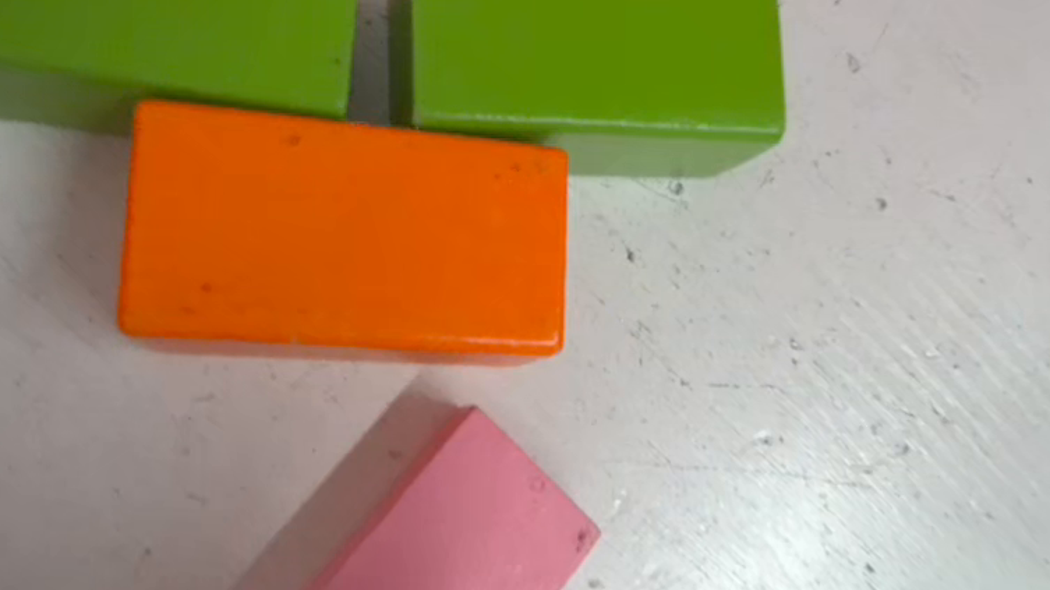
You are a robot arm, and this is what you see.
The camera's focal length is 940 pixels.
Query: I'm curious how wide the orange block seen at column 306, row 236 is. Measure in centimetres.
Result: Maybe 2.9 cm.
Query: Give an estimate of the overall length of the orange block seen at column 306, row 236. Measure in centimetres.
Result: It's about 5.8 cm long.
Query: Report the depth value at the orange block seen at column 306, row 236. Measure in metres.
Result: The depth is 0.126 m.
